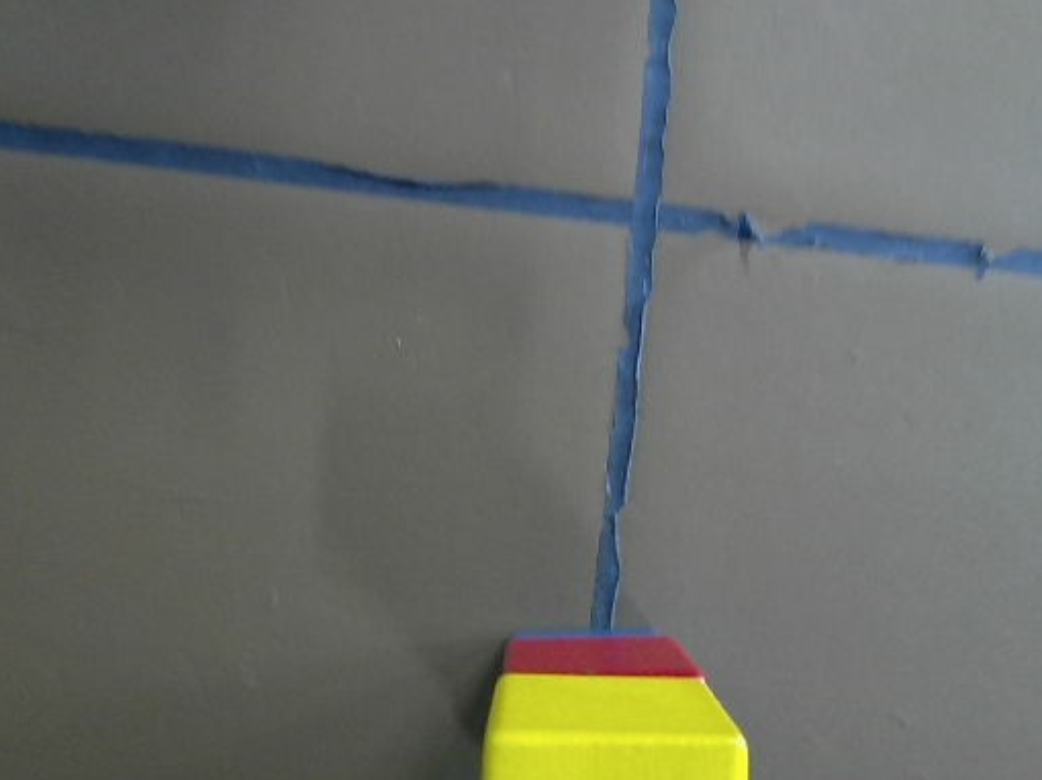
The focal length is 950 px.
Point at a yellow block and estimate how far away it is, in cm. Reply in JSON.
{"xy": [587, 754], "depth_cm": 21.1}
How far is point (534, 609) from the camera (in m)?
0.32
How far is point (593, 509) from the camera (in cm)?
32.6
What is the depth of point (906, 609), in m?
0.33
